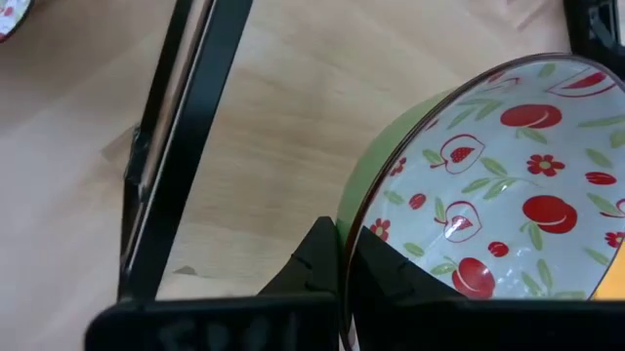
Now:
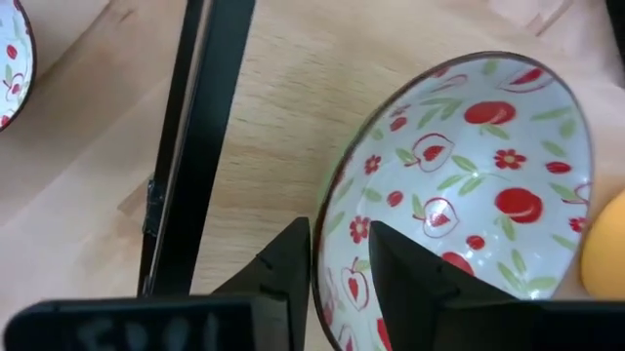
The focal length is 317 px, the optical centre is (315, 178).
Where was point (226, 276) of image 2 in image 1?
[218, 195]
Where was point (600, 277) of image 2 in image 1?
hidden
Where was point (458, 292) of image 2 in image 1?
on the gripper
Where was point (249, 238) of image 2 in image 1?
[242, 162]
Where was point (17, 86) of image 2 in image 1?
[10, 8]
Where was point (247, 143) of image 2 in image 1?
[250, 72]
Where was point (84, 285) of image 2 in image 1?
[58, 227]
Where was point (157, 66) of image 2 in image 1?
[154, 16]
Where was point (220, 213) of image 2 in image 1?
[219, 133]
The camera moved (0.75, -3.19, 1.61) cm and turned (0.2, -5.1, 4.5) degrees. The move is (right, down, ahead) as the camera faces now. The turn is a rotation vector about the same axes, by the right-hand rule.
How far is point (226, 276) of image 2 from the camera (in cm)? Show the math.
In image 1: (218, 195)
Lens distortion: small
Without the rotation = (218, 195) rotated by (-0.2, 5.1, -4.5) degrees = (250, 202)
Disparity in y = 202 - 276 = -74 px
Pixels from centre = 202 - 178 = 24 px
Depth = (focal length · move down - pixels from centre · move ahead) / disparity = (317 · (-3.19) - 24 · 1.61) / (-74) = (-1011.23 - 38.64) / (-74) = -1049.87 / (-74) = 14.2 cm
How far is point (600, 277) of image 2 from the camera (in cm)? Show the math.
In image 1: hidden, so can't triangulate
Depth ≈ 22.5 cm
